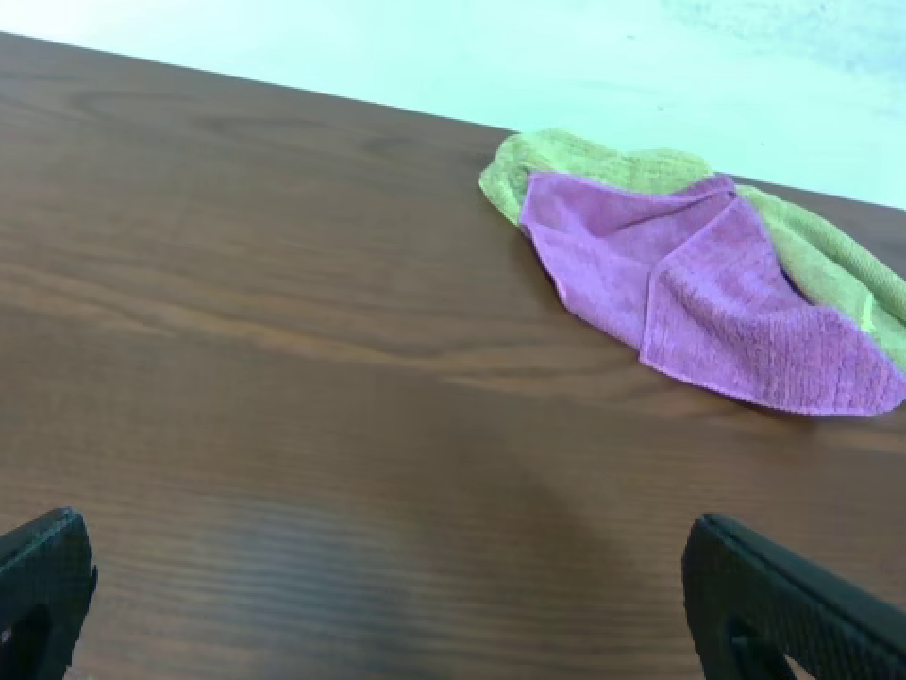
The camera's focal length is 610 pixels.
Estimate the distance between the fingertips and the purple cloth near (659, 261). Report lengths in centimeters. It measures 35.6 cm.
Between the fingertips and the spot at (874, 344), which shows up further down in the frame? The fingertips are further down in the frame.
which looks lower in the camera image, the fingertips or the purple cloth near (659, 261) The fingertips are lower in the camera image.
